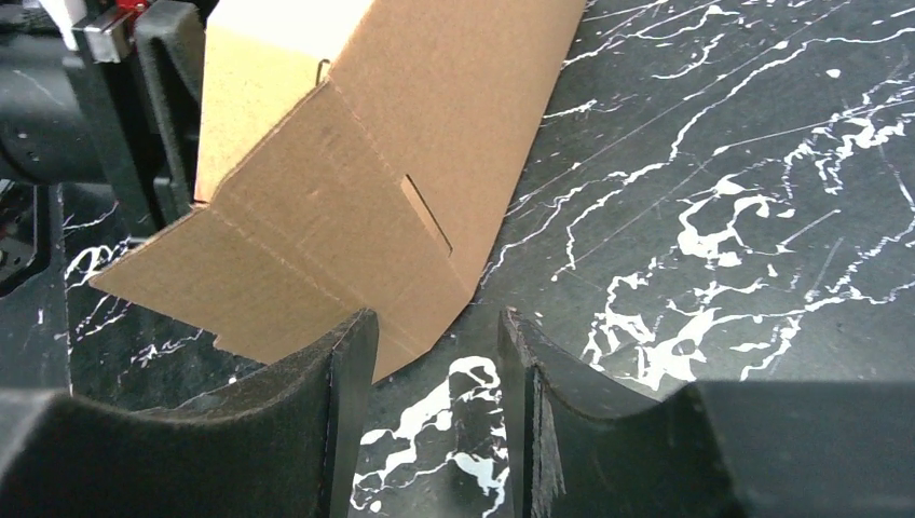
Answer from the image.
Query: Identify whether the cardboard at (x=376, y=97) is left or right of the gripper in the image.
Result: Easy: left.
Query: How far ahead of the fingertips, along the gripper's axis, is the cardboard?
Result: Approximately 2.7 centimeters.
